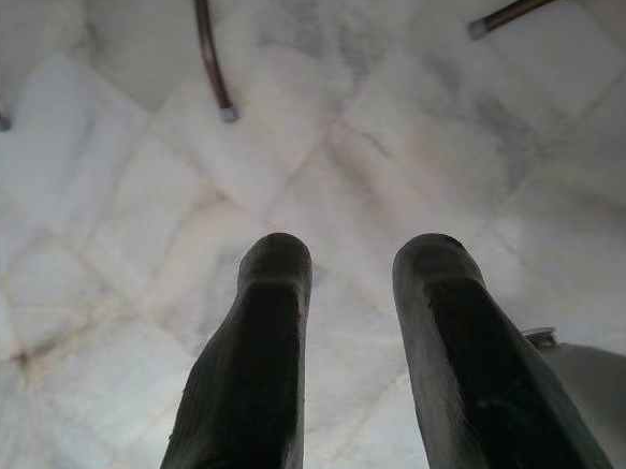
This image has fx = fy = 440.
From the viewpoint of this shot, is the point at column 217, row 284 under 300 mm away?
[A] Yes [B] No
B
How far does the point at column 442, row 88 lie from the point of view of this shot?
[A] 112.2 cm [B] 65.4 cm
B
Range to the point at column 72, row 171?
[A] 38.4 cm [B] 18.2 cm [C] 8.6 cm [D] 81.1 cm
D
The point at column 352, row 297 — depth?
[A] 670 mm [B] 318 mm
A
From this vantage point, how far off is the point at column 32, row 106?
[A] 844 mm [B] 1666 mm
A
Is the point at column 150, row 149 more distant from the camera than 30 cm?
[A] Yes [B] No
A
